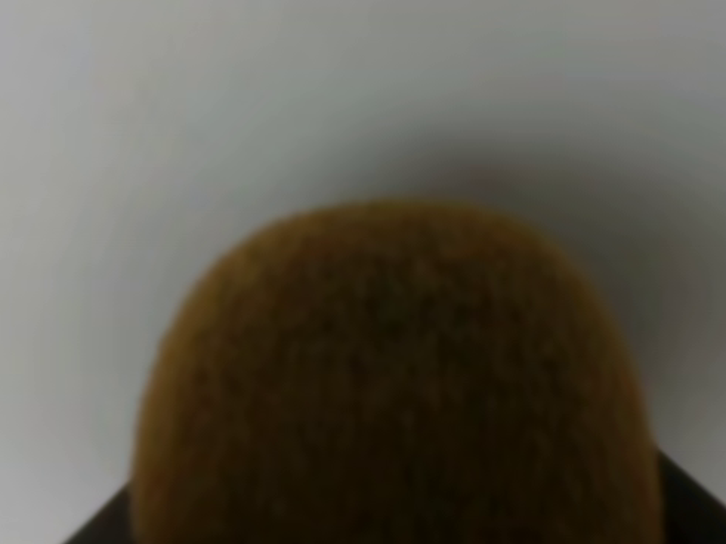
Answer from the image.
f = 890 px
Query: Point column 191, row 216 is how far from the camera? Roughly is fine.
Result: 5 in
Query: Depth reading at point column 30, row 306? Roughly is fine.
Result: 5 in
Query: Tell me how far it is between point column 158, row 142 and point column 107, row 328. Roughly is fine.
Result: 1 in
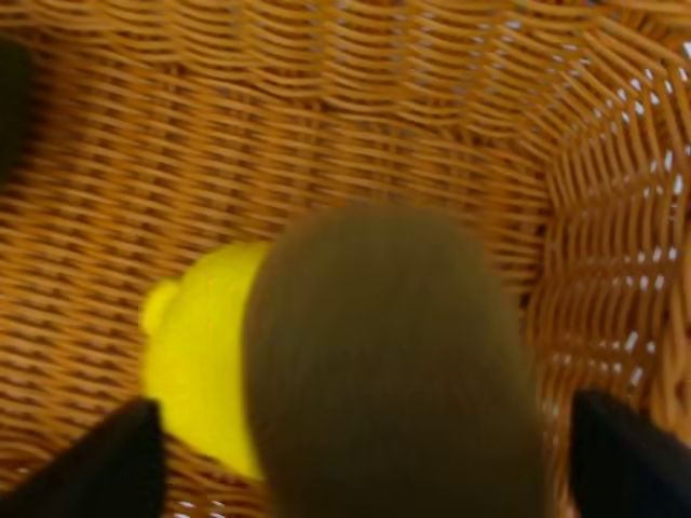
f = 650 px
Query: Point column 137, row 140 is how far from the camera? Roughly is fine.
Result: 10 in
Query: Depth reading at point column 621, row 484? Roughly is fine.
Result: 4 in
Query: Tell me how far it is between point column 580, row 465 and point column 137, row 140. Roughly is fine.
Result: 8 in
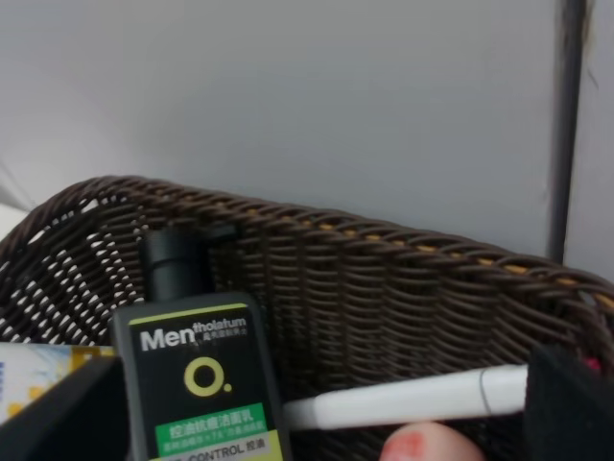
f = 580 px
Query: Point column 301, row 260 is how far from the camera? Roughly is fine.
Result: 11 in
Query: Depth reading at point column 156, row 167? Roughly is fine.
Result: 14 in
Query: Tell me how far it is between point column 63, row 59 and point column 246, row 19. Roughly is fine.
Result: 5 in
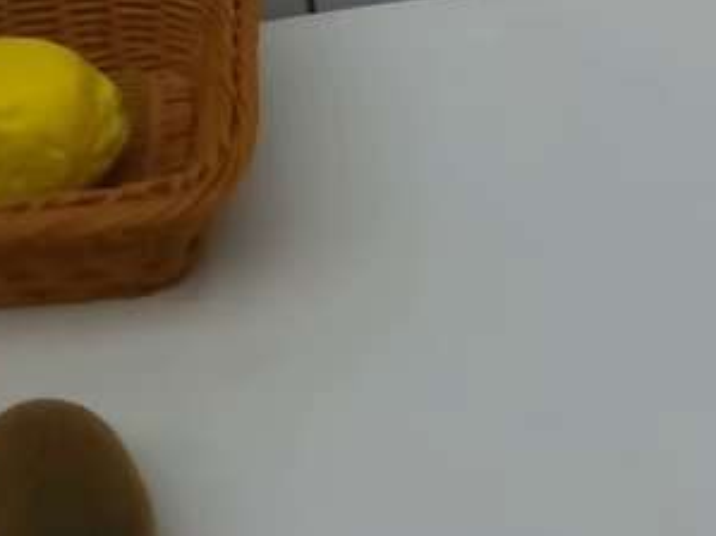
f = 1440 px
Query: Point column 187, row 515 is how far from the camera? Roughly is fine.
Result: 19 in
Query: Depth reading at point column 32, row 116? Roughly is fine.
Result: 22 in
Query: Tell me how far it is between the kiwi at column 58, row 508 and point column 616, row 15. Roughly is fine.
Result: 15 in
